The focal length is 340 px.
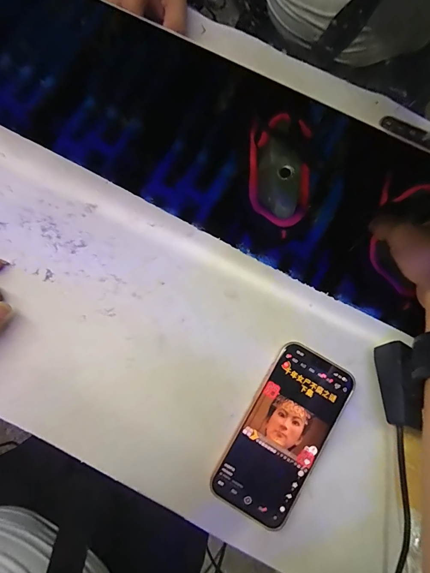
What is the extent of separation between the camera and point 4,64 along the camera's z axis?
46.0 cm

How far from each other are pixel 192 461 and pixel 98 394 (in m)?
0.116

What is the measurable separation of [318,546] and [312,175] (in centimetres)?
41.3

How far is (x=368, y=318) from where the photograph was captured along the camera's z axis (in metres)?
0.353

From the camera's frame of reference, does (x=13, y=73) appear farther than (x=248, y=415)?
Yes

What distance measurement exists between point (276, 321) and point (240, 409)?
95mm

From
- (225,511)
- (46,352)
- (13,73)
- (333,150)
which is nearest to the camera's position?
(225,511)

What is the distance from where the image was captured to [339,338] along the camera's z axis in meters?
0.347

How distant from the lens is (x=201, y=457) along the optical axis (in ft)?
1.068

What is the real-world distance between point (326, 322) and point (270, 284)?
71 mm

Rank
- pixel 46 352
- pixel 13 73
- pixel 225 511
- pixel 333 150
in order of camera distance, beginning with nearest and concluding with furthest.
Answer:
pixel 225 511 → pixel 46 352 → pixel 333 150 → pixel 13 73

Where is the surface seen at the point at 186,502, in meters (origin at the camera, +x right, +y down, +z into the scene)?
(-0.028, 0.206, 0.320)

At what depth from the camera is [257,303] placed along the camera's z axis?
34.3 centimetres

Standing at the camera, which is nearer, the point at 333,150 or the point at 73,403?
the point at 73,403

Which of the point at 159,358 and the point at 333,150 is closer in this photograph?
the point at 159,358

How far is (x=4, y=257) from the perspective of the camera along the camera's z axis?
36.0 centimetres

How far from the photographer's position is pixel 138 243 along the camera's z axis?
0.366m

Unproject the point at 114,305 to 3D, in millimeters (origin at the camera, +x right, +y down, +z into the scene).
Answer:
(-107, 20, 357)

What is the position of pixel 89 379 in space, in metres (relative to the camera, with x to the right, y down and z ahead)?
(-0.130, 0.096, 0.348)

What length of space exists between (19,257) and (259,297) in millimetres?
262

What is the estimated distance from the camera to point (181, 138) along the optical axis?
47.1 cm

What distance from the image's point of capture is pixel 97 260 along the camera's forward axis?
0.363 m

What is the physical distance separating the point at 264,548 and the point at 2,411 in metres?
0.292
